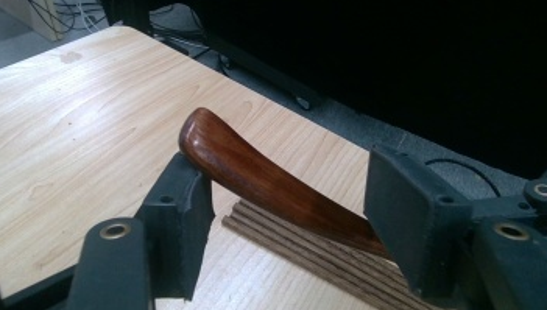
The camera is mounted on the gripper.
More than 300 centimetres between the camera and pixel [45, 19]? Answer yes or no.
No.

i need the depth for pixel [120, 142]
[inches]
It's roughly 12.6 inches from the lens.

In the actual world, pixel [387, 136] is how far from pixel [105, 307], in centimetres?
Roughly 135.9 centimetres in a straight line.

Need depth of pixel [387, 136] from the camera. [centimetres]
Estimated at 132.5 centimetres.

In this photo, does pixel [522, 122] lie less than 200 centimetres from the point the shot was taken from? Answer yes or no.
Yes.

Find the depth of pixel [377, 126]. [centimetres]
Around 135.5 centimetres.

